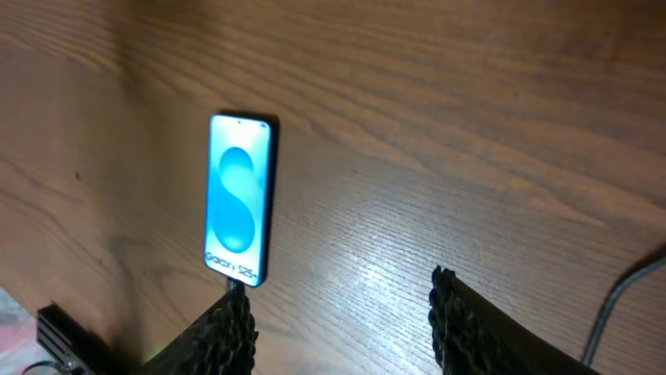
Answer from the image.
1. how far to the phone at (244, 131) from the fingertips
[centimeters] Number only.
24
